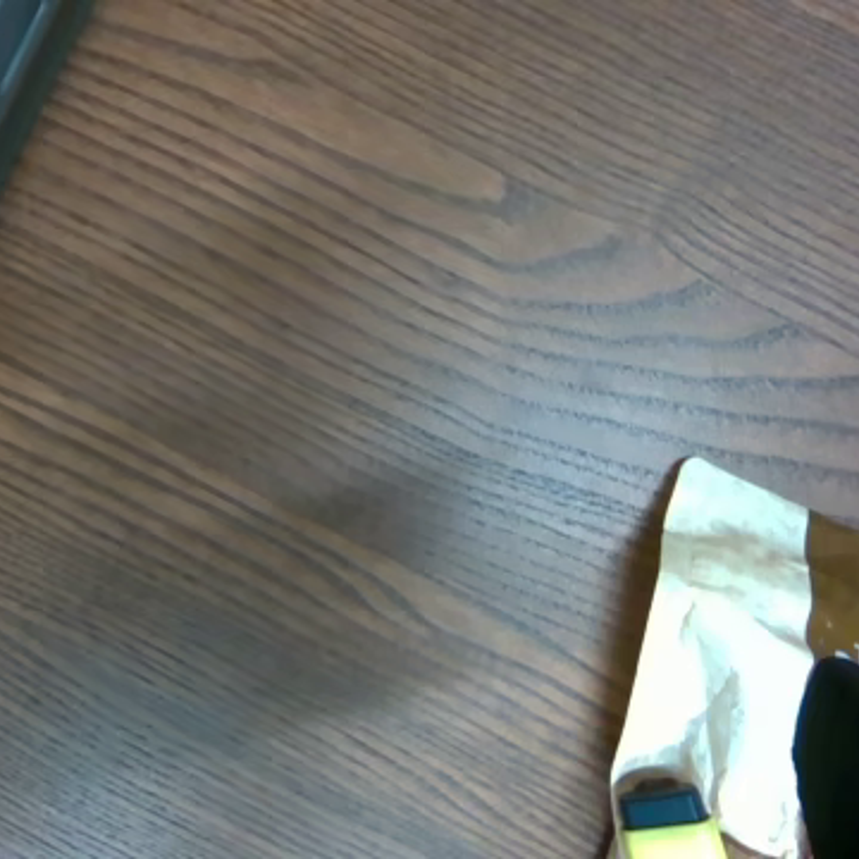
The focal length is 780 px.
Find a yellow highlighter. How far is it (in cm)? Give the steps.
Position in the image: (652, 807)
Opposite edges: (619, 819), (712, 819)
Apparent size = 712 - 619 = 93 px
Physical size ~ 2.4 cm
Depth = focal length * physical size / apparent size = 780 * 2.4 / 93 = 20.1 cm
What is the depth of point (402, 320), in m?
0.240
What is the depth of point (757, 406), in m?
0.240
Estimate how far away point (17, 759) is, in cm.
24.0
